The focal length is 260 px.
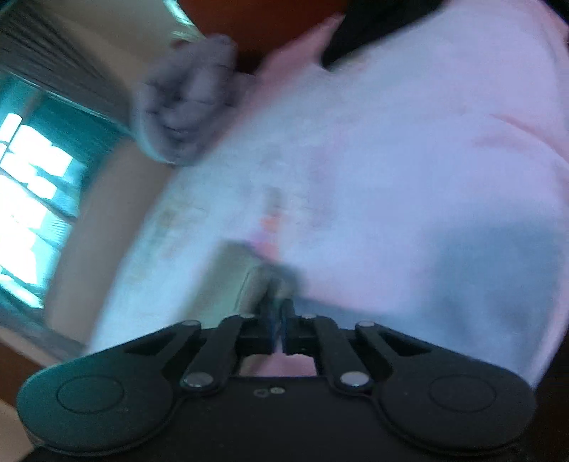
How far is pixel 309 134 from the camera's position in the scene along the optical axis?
0.953 feet

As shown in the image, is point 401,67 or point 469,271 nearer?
point 469,271

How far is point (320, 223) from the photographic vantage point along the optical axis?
0.647 ft

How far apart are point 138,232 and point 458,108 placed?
1853 mm

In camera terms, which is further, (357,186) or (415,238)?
(357,186)

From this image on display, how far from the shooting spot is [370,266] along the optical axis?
0.476 ft

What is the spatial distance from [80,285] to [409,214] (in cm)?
204.7

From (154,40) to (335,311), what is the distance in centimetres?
175.4

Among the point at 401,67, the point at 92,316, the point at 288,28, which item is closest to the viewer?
the point at 401,67

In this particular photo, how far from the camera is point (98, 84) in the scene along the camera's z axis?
47.27 inches

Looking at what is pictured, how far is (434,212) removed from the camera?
0.127 metres

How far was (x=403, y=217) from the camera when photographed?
14.2 cm

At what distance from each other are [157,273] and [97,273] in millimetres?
1444

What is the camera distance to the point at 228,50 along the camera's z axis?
2.239 ft

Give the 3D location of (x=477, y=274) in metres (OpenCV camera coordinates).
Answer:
(0.088, 0.013, 0.096)

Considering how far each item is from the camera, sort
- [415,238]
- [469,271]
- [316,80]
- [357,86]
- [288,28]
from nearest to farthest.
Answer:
[469,271], [415,238], [357,86], [316,80], [288,28]

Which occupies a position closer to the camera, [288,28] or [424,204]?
[424,204]

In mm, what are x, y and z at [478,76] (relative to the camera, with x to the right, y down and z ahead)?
(150, -129, 130)

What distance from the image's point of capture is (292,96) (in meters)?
0.428

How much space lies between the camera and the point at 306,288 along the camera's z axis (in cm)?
17.5

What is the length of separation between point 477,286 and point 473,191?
0.168 ft

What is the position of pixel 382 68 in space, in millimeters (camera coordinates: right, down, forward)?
(116, -206, 243)

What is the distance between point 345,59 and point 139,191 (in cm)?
165.1
